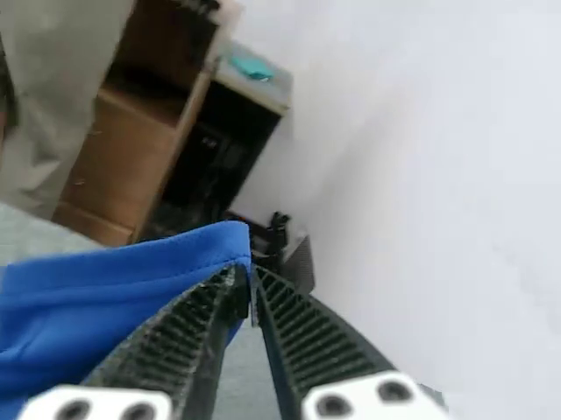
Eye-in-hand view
Range to the surface at (x=315, y=323)? Use inches.
Answer: 4.1
From the camera's point of view, is the surface at (x=280, y=330) more than 3.1 inches away?
Answer: Yep
How far is the surface at (x=202, y=332) from me, looking through this camera? Use inches.
Answer: 3.9
Quick one: depth of the surface at (x=366, y=346)? Use inches.
Answer: 3.7
I want to know how far the surface at (x=350, y=360) is from the camera. Use inches.
Answer: 3.6
Work out how far the surface at (x=377, y=388) is from the camera's viewpoint. Use inches.
Answer: 3.1
Distance from camera to the surface at (x=349, y=407): does it exceed 2 inches?
Answer: Yep
